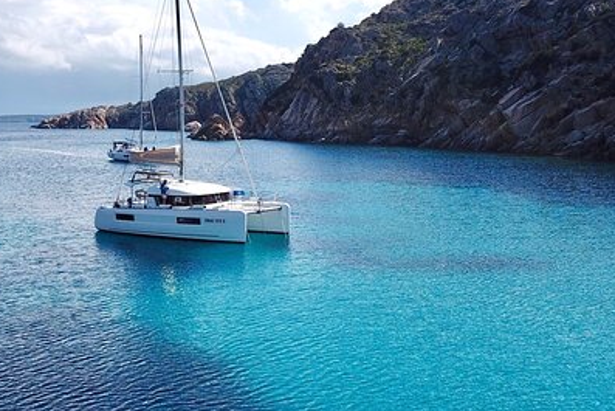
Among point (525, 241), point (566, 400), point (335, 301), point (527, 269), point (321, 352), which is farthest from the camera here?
point (525, 241)

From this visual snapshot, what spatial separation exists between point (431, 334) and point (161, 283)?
17.3 m

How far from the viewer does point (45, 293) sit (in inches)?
1533

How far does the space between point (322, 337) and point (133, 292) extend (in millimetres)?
13102

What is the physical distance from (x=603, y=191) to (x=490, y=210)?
59.1ft

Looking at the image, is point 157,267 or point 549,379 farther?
point 157,267

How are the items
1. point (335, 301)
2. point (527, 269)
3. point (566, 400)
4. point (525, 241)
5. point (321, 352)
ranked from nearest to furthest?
point (566, 400)
point (321, 352)
point (335, 301)
point (527, 269)
point (525, 241)

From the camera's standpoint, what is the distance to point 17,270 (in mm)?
44044

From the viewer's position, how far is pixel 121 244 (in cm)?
5324

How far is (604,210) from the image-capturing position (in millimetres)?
66938

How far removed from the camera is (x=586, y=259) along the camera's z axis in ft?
158

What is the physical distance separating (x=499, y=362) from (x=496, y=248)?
893 inches

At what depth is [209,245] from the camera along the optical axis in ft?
172

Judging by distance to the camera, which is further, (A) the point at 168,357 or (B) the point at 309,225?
(B) the point at 309,225

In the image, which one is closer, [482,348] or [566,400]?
[566,400]

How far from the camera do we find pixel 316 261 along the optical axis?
157 ft

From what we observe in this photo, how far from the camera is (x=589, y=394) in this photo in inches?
1043

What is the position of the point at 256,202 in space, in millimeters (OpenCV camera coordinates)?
(-4076, -241, 56255)

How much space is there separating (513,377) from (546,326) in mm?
7248

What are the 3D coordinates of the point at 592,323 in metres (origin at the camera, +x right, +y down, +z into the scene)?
(13.61, 5.63, 34.96)

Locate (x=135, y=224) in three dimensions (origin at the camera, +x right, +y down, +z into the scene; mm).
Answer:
(-13249, 1441, 54209)

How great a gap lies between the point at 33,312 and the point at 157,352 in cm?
918

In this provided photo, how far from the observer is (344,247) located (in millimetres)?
52462
